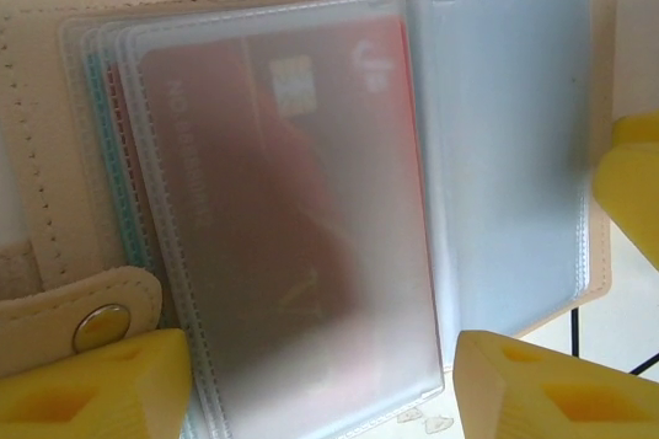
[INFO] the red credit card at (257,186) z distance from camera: 9 centimetres
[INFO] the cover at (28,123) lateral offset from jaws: 5 centimetres left
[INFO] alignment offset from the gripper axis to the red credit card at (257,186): 1 centimetre left; 3 centimetres up
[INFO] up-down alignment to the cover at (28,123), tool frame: 4 centimetres up
